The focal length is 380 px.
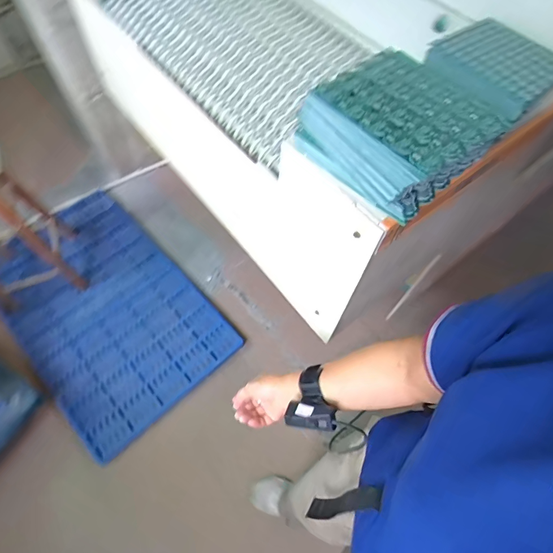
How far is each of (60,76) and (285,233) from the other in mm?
1351

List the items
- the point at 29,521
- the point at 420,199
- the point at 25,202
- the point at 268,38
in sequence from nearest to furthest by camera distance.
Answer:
the point at 420,199 < the point at 268,38 < the point at 29,521 < the point at 25,202

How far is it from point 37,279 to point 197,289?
2.114ft

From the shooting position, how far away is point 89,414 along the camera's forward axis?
126.2 centimetres

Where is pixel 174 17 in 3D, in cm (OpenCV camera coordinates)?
(-23.2, -58.9, 85.6)

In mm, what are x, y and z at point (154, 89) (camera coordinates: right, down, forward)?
(-271, -413, 832)

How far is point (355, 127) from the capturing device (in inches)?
16.74

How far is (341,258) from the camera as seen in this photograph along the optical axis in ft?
1.915

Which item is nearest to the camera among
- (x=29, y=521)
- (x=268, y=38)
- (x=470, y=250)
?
(x=268, y=38)

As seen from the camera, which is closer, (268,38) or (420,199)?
(420,199)

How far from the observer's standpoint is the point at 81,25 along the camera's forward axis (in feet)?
3.269

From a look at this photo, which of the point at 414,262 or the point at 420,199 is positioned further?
the point at 414,262

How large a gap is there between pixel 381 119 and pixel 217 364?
1.092 m

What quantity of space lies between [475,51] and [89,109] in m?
1.557

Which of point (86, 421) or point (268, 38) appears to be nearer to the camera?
point (268, 38)

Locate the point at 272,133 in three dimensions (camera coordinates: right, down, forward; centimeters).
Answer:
(-0.8, -26.3, 69.0)

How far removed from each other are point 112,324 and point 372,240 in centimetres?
122.0

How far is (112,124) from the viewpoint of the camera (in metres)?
1.630

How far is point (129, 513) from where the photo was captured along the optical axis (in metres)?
1.150

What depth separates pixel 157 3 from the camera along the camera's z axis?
0.878m

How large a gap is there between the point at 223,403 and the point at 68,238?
93.9cm

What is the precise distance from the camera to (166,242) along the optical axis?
5.641ft

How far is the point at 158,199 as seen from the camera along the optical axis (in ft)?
5.447
